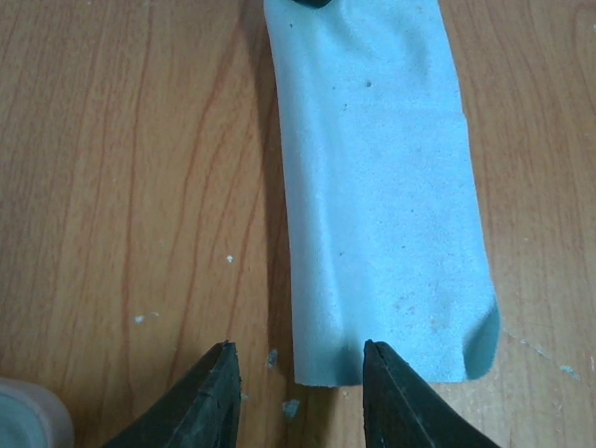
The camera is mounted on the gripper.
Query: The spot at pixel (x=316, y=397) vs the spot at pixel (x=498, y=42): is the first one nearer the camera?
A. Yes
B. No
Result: A
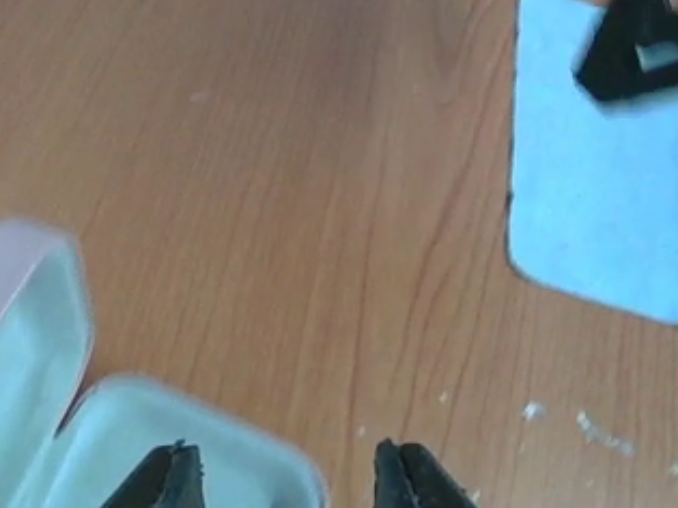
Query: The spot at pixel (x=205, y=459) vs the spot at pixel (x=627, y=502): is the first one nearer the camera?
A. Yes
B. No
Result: A
